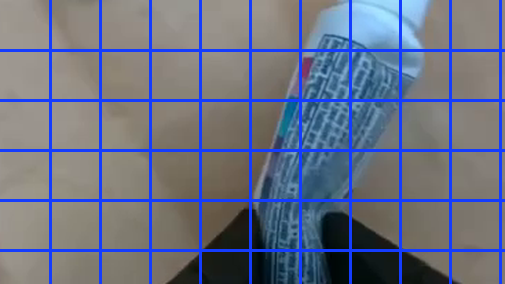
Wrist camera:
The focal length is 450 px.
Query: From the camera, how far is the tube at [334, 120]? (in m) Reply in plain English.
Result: 0.084 m.
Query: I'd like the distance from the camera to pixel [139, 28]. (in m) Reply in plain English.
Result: The depth is 0.097 m.
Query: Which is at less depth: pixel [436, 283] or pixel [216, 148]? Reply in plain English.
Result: Pixel [436, 283] is the nearer one.
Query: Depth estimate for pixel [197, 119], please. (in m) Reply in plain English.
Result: 0.099 m, roughly.
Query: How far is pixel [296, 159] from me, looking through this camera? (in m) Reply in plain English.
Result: Depth: 0.085 m.
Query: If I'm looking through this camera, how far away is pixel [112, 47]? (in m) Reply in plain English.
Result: It's 0.097 m away.
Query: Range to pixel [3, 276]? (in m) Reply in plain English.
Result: Estimated at 0.092 m.
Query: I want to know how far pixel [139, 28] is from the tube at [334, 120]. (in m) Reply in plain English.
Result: Looks like 0.047 m.
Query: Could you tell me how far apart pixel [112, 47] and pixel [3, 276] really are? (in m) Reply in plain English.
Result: About 0.054 m, straight-line.
